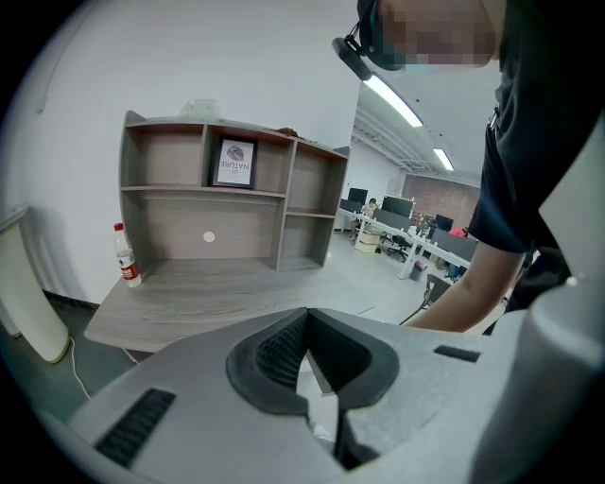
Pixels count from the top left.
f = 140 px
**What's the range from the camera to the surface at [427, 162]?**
Around 2.77 m

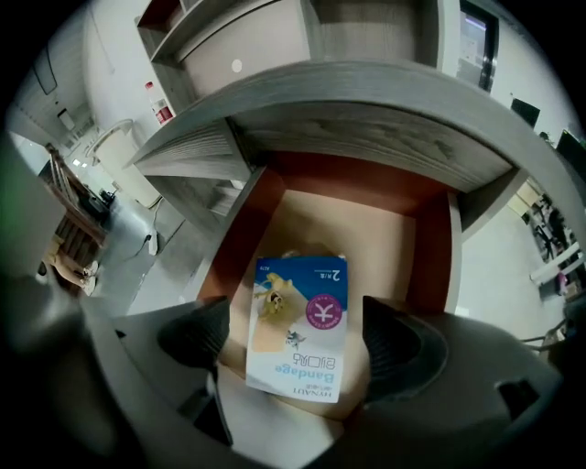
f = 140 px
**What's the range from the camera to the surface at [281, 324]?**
Around 0.11 m

